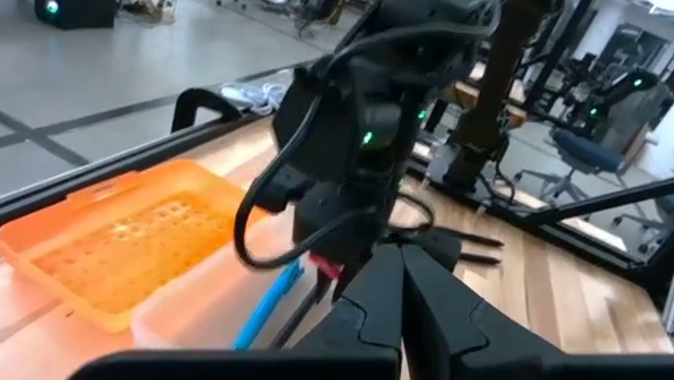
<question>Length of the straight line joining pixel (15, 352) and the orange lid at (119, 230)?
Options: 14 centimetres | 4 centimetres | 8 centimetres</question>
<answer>14 centimetres</answer>
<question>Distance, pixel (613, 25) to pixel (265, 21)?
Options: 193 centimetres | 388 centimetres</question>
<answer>388 centimetres</answer>
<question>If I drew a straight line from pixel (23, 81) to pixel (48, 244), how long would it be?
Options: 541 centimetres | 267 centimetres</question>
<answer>267 centimetres</answer>
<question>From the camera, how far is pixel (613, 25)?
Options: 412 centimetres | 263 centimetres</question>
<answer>412 centimetres</answer>
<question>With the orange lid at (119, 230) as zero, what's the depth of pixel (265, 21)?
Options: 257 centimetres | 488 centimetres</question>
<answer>488 centimetres</answer>
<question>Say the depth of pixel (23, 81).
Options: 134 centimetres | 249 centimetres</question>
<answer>249 centimetres</answer>
